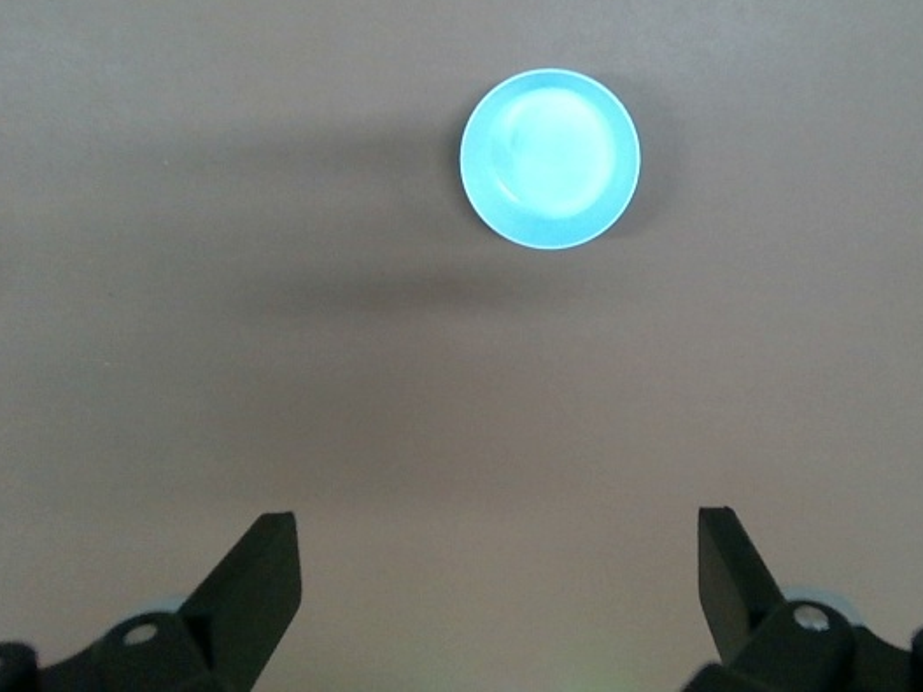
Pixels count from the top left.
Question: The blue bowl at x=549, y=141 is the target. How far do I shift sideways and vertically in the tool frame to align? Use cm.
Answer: Right 1.8 centimetres, up 11.7 centimetres

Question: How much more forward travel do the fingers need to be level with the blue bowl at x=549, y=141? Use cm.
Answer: About 34.4 centimetres

